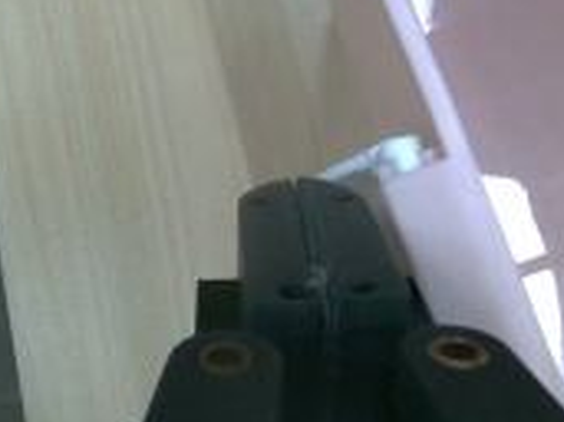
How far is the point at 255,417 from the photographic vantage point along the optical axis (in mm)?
64

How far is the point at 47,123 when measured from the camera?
0.232 metres

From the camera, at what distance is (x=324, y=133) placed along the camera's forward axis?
219mm

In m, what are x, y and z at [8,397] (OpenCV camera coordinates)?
(-0.128, 0.087, 0.327)

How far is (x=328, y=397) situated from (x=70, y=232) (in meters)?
0.162

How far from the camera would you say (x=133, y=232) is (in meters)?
0.223

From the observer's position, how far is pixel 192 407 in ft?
0.213

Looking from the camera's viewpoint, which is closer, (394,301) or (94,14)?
(394,301)

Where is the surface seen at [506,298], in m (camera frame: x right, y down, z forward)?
(0.025, 0.010, 0.083)

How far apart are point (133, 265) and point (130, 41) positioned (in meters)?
0.074

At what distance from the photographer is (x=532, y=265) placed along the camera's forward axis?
0.205 m

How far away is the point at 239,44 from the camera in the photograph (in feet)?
0.744

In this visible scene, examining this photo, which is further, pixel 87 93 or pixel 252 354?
pixel 87 93

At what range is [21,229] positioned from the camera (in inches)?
9.00

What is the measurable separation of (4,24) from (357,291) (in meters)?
0.200

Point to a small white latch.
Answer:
(394, 156)

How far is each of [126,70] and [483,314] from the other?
0.174m
